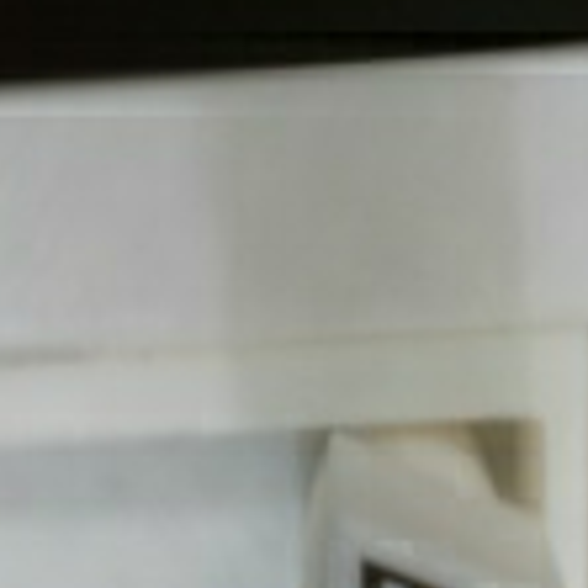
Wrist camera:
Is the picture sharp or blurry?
Blurry and low in detail
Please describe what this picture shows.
It is a blurry close-up of pale grey and off-white flat surfaces with a dark band across the top and a whitish object with a dark patch at the lower right.
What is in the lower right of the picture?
It is a whitish object with a dark patch on it, but it is too blurry to say exactly what it is.
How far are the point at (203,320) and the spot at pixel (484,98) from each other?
around 4.1 centimetres
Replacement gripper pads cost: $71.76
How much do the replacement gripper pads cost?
The replacement gripper pads cost $71.76.
